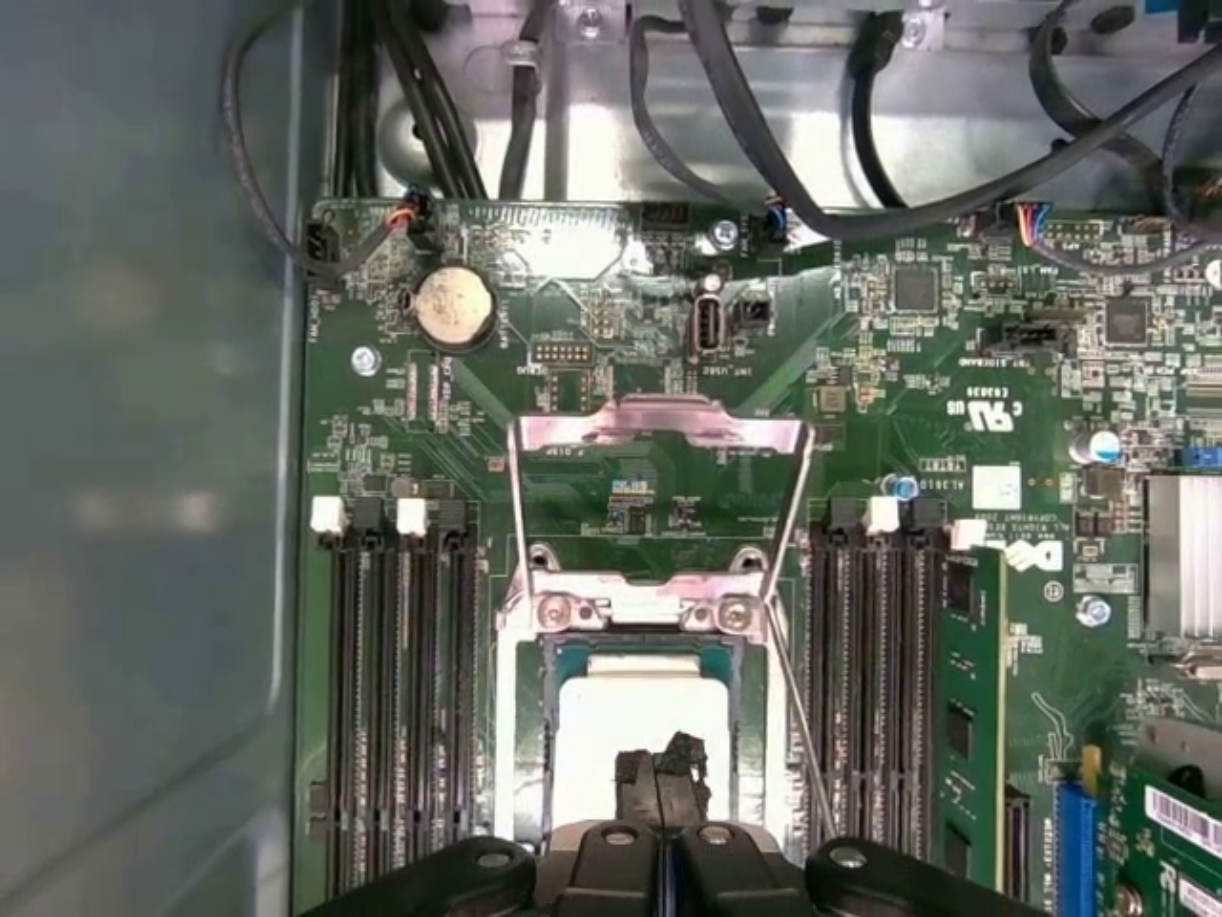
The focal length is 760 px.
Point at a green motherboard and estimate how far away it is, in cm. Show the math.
Position in the image: (990, 400)
Edge pixels: (302, 557), (1146, 561)
Size in pixels = sqrt((1146 - 302)^2 + (561 - 557)^2) = 844 px
Physical size: about 22.5 cm
Depth = focal length * physical size / size in pixels = 760 * 22.5 / 844 = 20.3 cm
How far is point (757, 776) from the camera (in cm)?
19.8
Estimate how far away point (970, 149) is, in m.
0.218
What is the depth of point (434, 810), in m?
0.196
